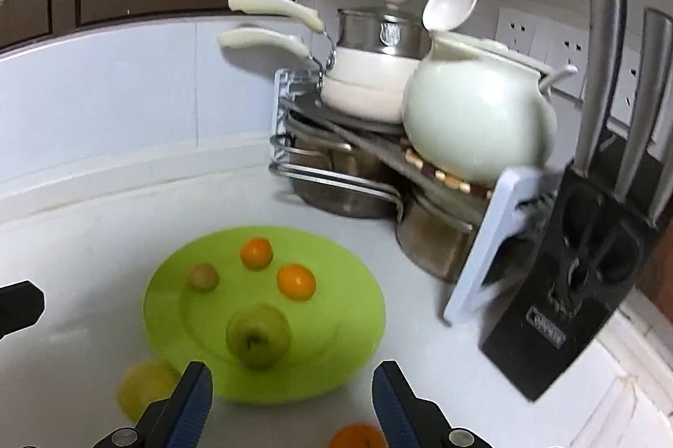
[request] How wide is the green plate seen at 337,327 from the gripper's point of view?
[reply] Roughly 21.7 cm.
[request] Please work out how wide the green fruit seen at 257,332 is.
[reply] Roughly 4.8 cm.
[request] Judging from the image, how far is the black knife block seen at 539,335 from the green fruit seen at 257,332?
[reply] Roughly 23.9 cm.
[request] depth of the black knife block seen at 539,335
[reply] Roughly 25.1 cm.
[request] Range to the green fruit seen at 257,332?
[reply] Roughly 25.8 cm.
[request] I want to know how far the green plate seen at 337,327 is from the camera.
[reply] Roughly 31.6 cm.
